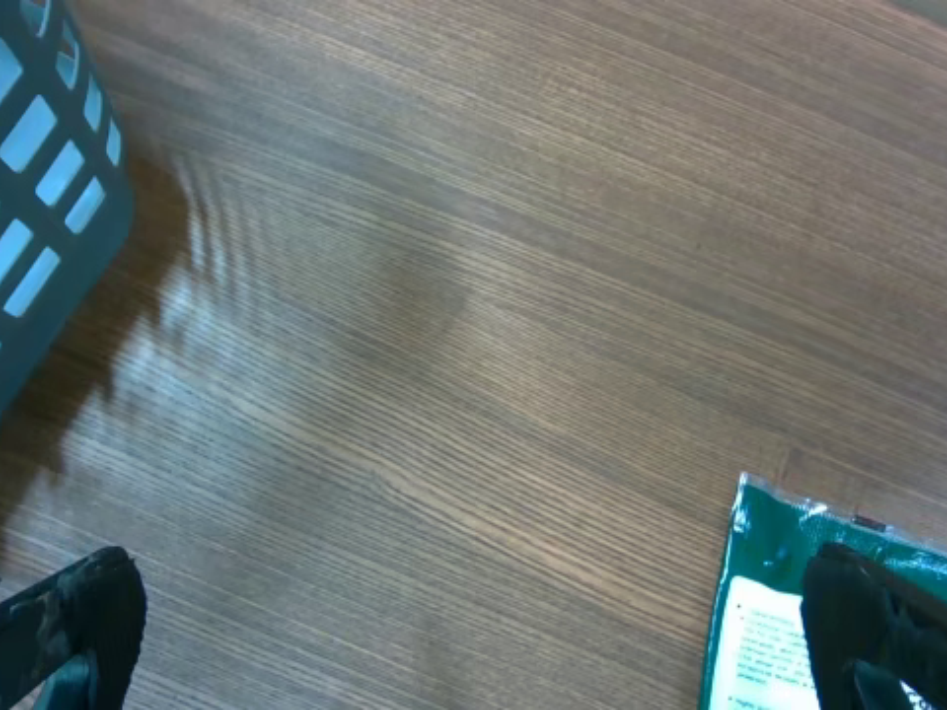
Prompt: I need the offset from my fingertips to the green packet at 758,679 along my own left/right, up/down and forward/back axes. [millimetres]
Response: 114 mm right, 157 mm down, 102 mm forward

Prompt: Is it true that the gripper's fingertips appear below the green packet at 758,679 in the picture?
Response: no

